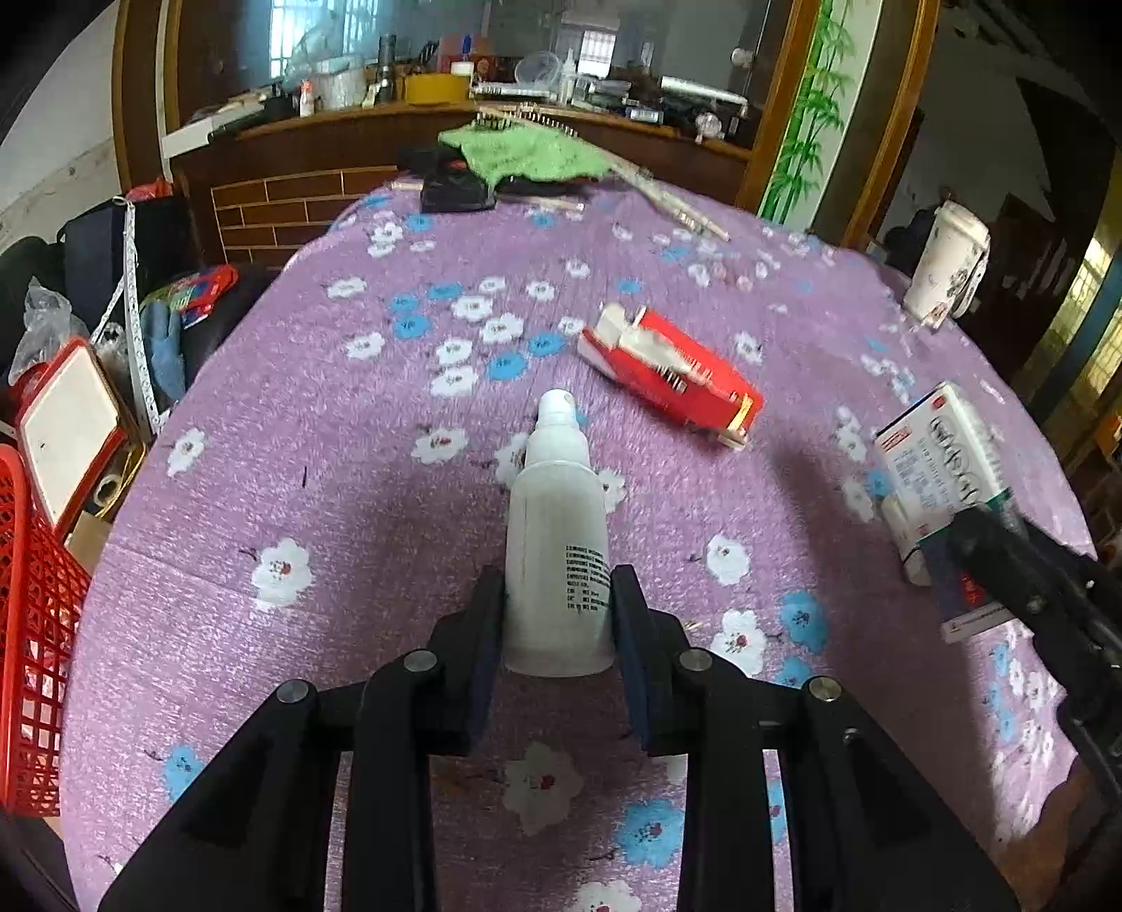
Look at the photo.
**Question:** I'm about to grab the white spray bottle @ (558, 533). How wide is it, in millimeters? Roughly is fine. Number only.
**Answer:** 29

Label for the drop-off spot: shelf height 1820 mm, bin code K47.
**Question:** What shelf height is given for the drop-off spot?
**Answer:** 1820 mm.

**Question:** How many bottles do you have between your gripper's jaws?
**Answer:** Just one.

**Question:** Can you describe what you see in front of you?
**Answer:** My gripper is holding a white bottle over a purple cloth with white and blue flowers, with a crumpled red box, a patterned cup and other boxes on the table and a cluttered wooden counter behind.

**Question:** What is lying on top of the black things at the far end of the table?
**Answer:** A green cloth.

